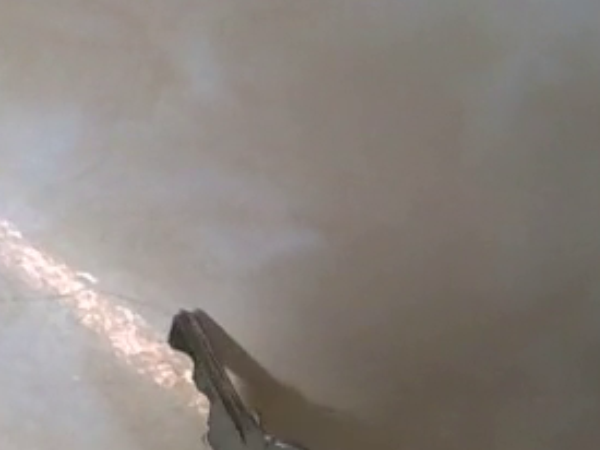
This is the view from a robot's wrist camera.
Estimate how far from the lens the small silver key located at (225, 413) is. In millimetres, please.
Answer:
Approximately 105 millimetres.
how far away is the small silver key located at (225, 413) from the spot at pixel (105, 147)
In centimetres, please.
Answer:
About 3.5 centimetres.
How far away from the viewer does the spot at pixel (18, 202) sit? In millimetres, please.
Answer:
Close to 105 millimetres.
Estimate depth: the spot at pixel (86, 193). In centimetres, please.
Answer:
Roughly 10.3 centimetres.
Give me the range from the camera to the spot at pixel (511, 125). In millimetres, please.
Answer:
Its depth is about 93 millimetres.
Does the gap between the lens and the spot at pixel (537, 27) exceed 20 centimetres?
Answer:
no
